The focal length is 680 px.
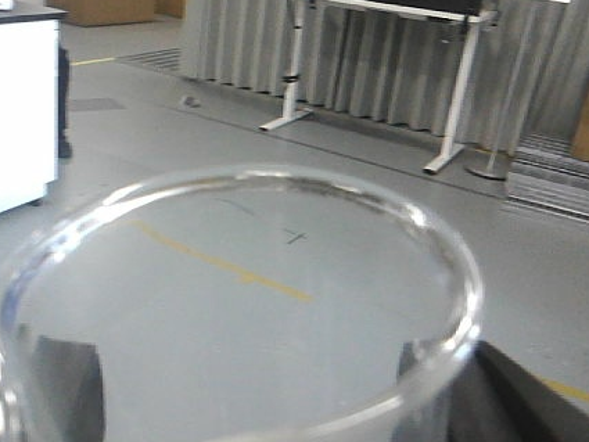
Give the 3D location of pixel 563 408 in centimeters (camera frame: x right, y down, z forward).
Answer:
(3.7, 2.6, 9.9)

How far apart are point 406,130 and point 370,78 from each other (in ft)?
1.380

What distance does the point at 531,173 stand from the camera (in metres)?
3.567

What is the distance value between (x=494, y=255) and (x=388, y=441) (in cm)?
294.1

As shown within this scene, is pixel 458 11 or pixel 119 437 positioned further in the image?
pixel 458 11

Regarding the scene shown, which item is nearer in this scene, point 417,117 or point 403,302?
point 403,302

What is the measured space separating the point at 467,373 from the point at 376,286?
28 mm

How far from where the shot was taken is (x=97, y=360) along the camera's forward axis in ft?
0.389

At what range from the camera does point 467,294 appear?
111mm

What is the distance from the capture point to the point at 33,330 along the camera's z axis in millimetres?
108

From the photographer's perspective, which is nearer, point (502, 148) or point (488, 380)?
point (488, 380)

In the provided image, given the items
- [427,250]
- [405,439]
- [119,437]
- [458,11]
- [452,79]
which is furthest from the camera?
[452,79]

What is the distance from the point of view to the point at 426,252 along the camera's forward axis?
0.391 ft

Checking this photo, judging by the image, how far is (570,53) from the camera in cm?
406.6

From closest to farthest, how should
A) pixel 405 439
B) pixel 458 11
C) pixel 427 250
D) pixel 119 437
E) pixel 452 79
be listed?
pixel 405 439 → pixel 427 250 → pixel 119 437 → pixel 458 11 → pixel 452 79

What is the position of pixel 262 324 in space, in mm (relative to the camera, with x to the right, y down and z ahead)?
(-86, 280, 1842)

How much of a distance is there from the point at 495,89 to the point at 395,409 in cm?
439.7

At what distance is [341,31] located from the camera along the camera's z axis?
4.521 m

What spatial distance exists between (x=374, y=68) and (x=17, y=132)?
259.8 cm

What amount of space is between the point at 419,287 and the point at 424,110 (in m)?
4.463

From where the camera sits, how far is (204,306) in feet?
6.159

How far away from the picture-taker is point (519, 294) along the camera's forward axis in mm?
2613

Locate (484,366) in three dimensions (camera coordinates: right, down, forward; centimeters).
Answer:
(3.0, 2.3, 11.0)
